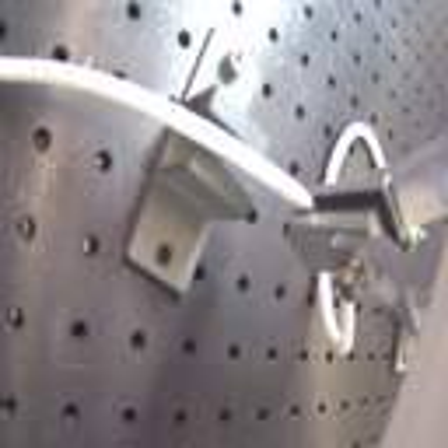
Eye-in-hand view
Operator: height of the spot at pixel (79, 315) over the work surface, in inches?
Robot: 0.0
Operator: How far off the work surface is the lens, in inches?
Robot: 5.4
